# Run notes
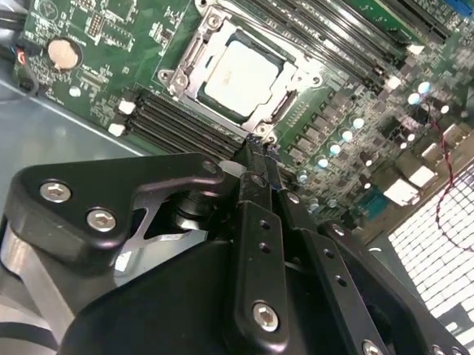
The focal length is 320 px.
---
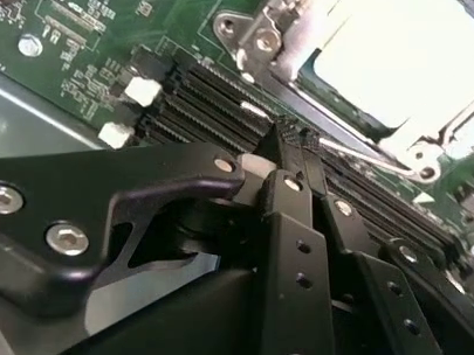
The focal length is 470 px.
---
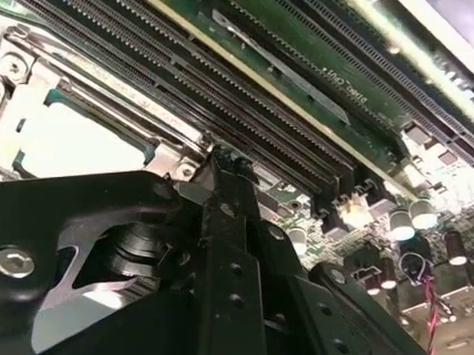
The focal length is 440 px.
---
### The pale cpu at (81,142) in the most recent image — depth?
15.6 cm

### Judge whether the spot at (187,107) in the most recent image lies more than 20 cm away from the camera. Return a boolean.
False

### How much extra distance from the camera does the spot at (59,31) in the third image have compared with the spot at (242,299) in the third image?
5.2 cm

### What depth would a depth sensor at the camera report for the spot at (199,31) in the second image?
15.5 cm

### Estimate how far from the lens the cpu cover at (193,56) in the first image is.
21.8 cm

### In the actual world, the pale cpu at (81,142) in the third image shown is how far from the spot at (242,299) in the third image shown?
10.0 cm

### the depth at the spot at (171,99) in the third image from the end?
24.0 cm

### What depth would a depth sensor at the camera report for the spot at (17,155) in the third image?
16.7 cm

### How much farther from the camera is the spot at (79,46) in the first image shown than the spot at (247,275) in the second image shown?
13.4 cm

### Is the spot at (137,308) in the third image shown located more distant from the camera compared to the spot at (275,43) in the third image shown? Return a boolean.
False

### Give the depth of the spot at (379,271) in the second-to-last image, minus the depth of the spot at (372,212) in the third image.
-5.5 cm

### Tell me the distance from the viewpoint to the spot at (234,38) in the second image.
15.4 cm

